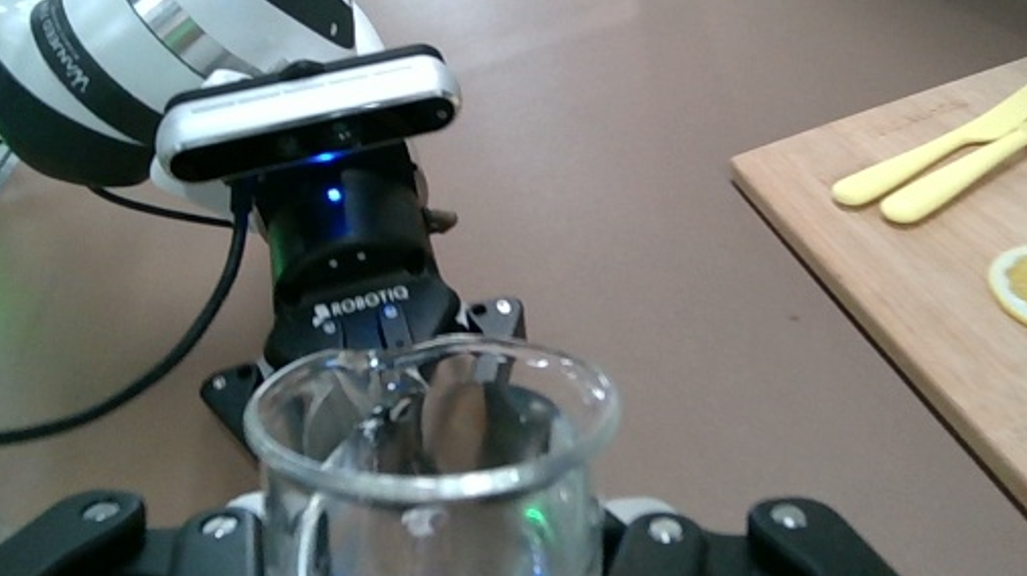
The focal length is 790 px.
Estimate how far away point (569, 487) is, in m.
0.12
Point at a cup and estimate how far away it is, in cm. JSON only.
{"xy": [435, 516], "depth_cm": 11.7}
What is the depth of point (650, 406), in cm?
39.0
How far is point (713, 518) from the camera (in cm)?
33.6
